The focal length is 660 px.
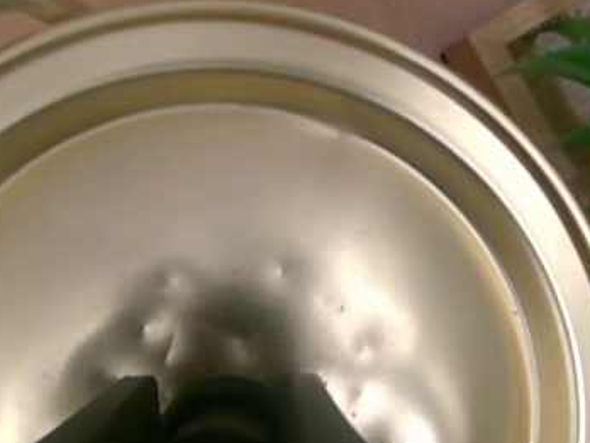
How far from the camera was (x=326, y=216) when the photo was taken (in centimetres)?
13.9

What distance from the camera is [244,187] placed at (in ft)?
0.45

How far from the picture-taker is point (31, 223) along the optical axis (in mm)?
135

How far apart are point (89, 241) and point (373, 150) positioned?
0.203 ft

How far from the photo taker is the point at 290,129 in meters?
0.14

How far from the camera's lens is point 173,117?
13.7cm

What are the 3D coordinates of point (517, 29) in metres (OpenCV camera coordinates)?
(0.063, -0.054, 0.188)

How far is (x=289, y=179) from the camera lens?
13.8 cm

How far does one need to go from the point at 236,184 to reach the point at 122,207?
0.02 meters

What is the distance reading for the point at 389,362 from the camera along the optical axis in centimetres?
14.1

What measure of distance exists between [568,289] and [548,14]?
9.0 cm

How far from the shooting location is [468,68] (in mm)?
197

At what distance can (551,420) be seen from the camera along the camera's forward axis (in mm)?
145

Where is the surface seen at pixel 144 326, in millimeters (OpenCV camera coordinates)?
(-31, 22, 137)

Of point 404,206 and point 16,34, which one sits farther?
point 16,34

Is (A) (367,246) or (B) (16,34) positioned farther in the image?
(B) (16,34)

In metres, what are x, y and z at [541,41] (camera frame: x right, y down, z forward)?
(0.075, -0.054, 0.201)

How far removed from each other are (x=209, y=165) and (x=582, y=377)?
0.09m

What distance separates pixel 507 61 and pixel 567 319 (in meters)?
0.08

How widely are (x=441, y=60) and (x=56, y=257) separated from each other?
0.14m
